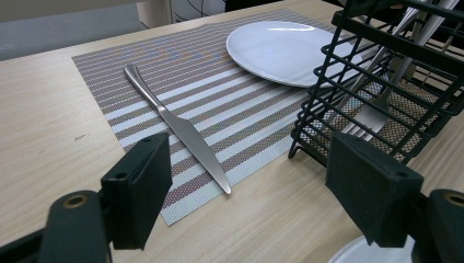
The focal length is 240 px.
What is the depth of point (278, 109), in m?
0.282
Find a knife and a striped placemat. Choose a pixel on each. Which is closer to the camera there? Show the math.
Knife: at (181, 125), depth ≈ 24.4 cm
Striped placemat: at (241, 107), depth ≈ 27.8 cm
Comparison: 24.4 < 27.8
Closer to the camera: knife
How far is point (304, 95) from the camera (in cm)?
30.4
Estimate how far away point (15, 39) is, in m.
1.656
